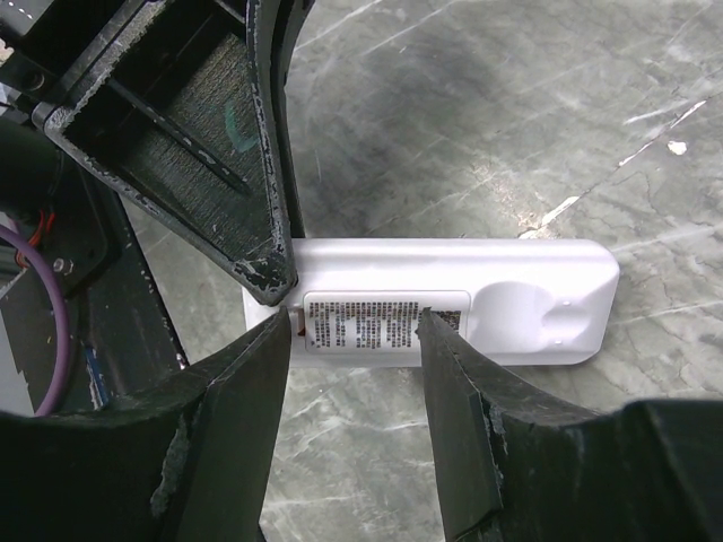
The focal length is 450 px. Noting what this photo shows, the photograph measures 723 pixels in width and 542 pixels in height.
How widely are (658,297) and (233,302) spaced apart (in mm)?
207

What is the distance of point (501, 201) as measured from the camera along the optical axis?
0.669 ft

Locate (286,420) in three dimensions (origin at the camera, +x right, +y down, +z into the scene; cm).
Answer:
(-4.2, 7.7, 22.4)

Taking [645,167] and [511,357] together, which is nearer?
[511,357]

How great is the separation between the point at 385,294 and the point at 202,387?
7.4cm

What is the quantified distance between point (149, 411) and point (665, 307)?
0.181m

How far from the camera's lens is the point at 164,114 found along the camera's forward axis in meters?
0.138

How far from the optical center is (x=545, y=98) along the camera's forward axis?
0.206 metres

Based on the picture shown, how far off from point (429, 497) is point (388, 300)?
10.0 centimetres

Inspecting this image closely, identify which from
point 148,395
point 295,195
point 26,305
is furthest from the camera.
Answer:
point 26,305

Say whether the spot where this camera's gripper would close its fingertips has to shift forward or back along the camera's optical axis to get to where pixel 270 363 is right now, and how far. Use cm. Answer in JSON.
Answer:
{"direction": "back", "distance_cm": 3.0}

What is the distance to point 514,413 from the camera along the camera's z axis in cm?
6.9

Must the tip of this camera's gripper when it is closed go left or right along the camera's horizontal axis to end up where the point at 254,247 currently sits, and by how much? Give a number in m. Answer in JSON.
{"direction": "left", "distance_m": 0.031}

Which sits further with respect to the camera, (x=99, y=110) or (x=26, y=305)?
(x=26, y=305)

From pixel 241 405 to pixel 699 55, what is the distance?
22.2 centimetres

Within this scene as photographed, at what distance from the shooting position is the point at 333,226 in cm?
23.6

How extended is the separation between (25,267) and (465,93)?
0.328 meters

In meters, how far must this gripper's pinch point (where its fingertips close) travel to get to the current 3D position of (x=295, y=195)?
0.049

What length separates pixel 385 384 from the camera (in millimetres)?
208

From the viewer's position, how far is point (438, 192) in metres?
0.217

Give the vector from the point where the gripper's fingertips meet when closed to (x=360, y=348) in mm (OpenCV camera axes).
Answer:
(2, 9, 4)

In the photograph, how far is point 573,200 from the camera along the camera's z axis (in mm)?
192

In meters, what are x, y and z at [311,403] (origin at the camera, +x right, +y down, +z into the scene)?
(-0.029, 0.067, 0.220)

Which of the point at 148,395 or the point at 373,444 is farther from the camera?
the point at 373,444

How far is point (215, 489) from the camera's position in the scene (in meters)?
0.080

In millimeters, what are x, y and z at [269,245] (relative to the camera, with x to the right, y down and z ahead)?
(-32, -7, 141)

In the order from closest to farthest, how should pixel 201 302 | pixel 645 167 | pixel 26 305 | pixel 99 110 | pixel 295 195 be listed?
1. pixel 99 110
2. pixel 295 195
3. pixel 645 167
4. pixel 201 302
5. pixel 26 305
